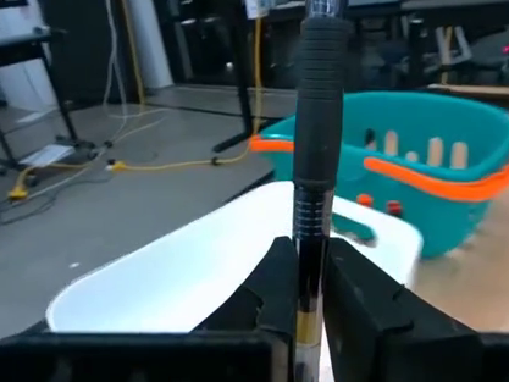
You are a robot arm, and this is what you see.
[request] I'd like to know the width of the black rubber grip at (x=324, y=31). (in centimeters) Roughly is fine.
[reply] 1 cm or so.
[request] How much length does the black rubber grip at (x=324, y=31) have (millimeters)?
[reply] It comes to about 40 mm.
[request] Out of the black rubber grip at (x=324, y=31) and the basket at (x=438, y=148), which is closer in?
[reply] That would be the black rubber grip.
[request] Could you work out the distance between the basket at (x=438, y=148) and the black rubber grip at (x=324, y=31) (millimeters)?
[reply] Somewhere around 370 mm.
